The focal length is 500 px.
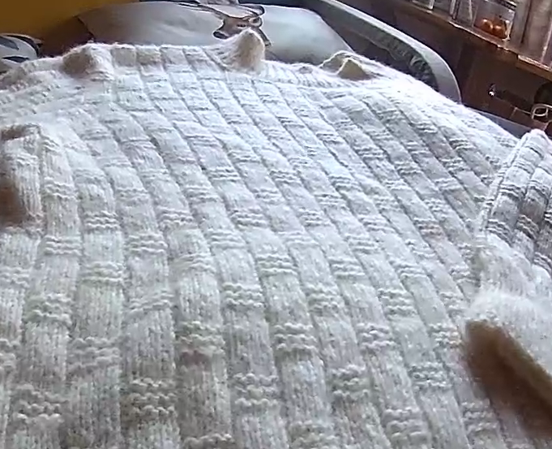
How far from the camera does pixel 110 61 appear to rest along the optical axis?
360 millimetres

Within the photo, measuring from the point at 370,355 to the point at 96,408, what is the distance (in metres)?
0.092

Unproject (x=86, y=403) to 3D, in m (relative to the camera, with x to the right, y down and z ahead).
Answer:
(-0.051, 0.048, 0.122)

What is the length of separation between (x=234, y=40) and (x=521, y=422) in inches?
14.35

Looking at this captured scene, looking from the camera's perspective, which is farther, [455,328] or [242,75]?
[242,75]

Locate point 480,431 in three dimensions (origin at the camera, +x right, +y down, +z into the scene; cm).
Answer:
(7.4, 6.3, 15.1)

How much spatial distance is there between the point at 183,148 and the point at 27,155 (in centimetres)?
8.2

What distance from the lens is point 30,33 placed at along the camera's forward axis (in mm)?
914

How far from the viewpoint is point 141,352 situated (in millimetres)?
140

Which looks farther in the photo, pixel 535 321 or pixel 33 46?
pixel 33 46

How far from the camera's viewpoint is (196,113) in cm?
30.5

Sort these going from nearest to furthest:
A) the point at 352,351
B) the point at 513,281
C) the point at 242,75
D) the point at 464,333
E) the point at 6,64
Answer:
the point at 352,351 → the point at 464,333 → the point at 513,281 → the point at 242,75 → the point at 6,64

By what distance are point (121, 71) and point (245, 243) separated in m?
0.223

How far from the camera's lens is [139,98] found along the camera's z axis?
1.024ft

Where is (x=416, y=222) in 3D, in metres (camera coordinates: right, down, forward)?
(0.072, -0.004, 0.251)

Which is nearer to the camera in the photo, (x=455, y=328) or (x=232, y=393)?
(x=232, y=393)

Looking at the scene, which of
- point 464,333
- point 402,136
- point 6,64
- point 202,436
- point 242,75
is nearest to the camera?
point 202,436

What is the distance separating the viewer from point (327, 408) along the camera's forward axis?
14.2 centimetres

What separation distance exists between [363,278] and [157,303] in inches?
3.29

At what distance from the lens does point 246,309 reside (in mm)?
166

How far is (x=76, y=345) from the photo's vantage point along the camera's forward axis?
5.39 inches

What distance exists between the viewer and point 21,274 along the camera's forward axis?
156 mm

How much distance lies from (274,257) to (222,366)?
60 mm
